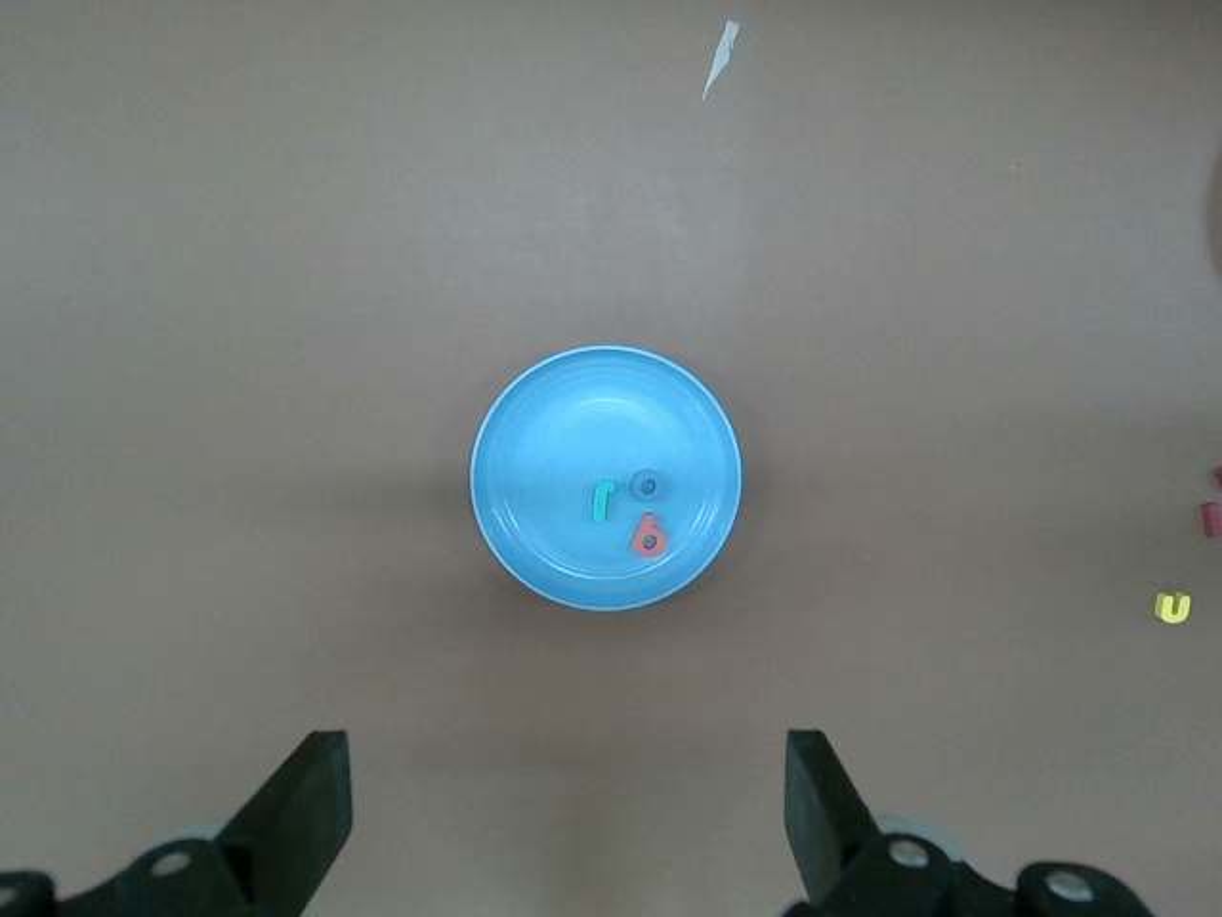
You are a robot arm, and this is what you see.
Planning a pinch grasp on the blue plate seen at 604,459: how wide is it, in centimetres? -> Around 19.7 cm, I'd say.
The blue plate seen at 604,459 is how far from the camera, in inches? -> The depth is 22.0 in.
